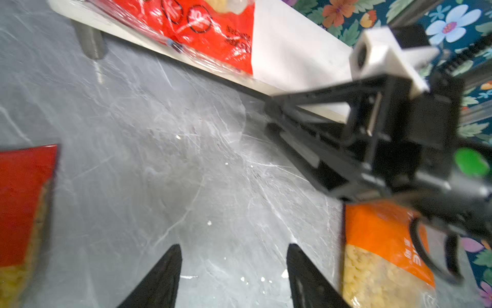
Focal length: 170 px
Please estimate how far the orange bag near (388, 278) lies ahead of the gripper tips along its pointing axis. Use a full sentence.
Along where the gripper points, the separation between its tips and the orange bag near (388, 278) is 87 mm.
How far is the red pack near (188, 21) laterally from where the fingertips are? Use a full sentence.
The left/right displacement of the red pack near (188, 21) relative to the tool tip is 40 mm to the left.
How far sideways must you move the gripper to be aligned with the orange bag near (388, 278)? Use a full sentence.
To line the gripper up with the orange bag near (388, 278), it needs to move 229 mm to the right.
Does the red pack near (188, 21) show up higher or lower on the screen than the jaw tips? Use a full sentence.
In the frame, the red pack near (188, 21) appears higher than the jaw tips.
